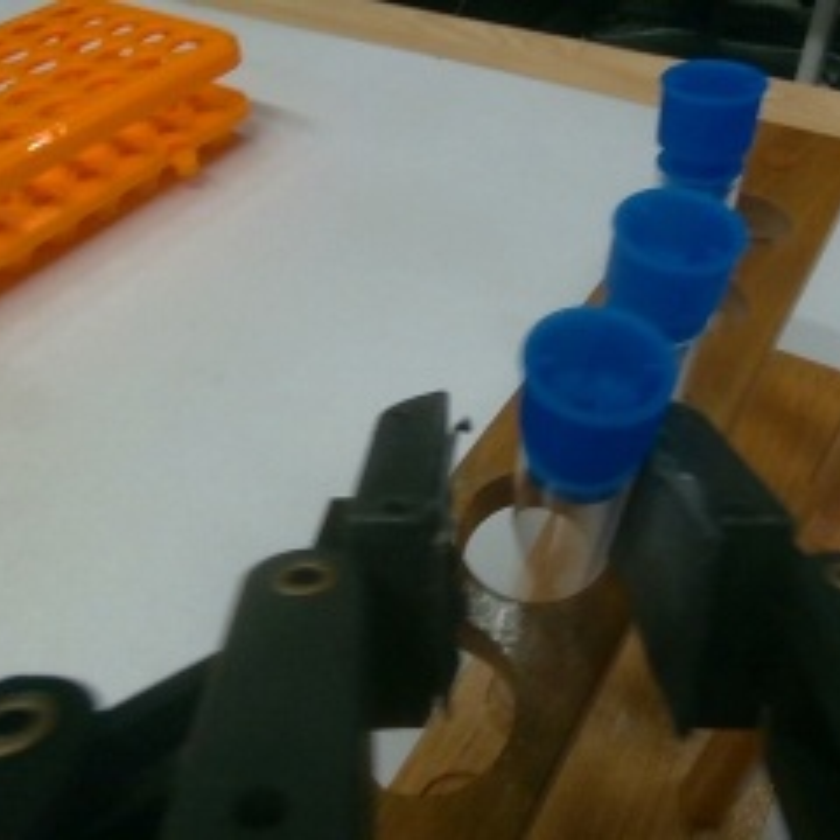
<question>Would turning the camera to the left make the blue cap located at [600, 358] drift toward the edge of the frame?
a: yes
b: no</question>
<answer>a: yes</answer>
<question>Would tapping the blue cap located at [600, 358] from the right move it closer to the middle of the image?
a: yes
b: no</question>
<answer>a: yes</answer>
